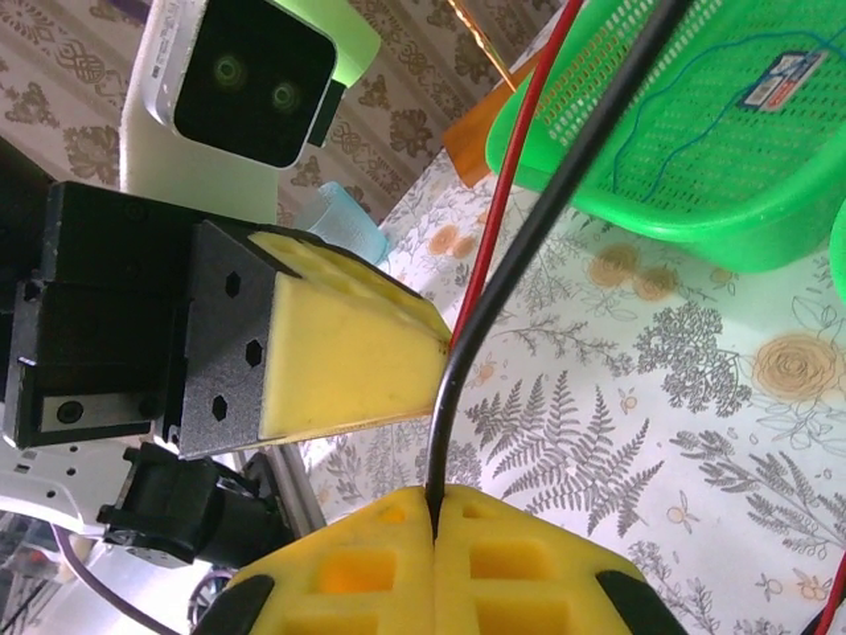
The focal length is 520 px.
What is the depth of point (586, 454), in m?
0.33
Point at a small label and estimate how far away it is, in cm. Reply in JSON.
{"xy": [791, 69], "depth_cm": 37.3}
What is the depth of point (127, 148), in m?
0.14
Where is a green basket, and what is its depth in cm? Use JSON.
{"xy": [711, 175], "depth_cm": 37.4}
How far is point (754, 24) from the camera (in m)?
0.42
